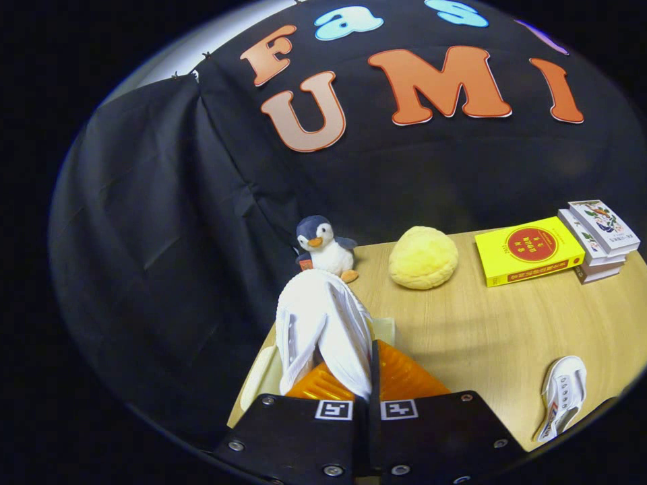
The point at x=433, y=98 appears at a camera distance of 0.409 m.
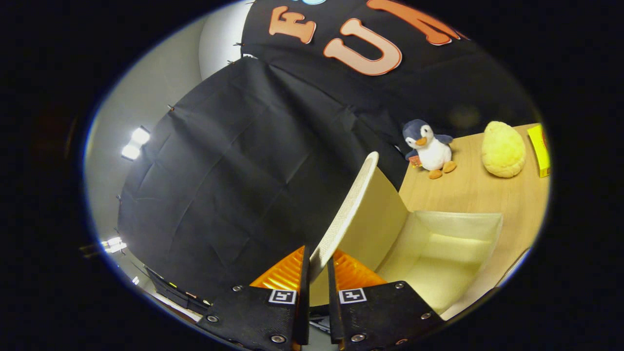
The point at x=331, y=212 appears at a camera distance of 0.849 m.
